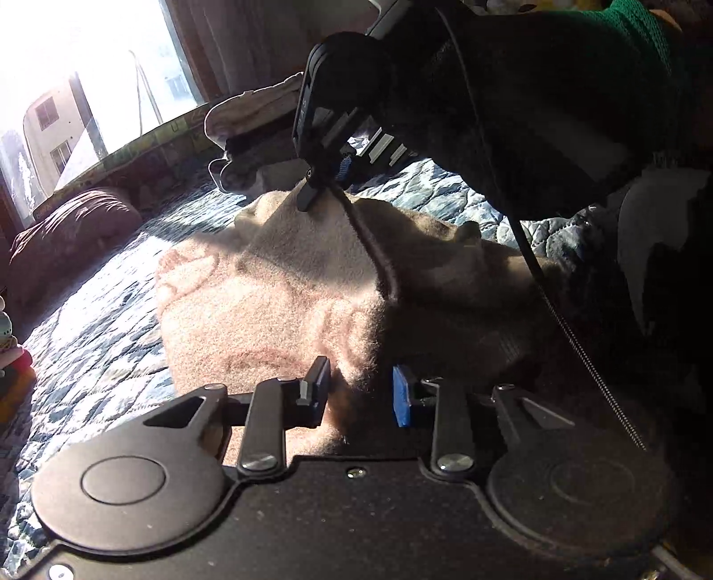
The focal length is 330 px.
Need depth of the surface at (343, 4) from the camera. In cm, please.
approximately 134.7 centimetres
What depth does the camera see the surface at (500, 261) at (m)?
approximately 0.180 metres
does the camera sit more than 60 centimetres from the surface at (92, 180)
yes
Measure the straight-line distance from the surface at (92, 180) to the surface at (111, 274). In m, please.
approximately 1.141 metres
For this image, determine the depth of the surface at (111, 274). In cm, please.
approximately 63.1 centimetres
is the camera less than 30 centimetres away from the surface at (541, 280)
yes
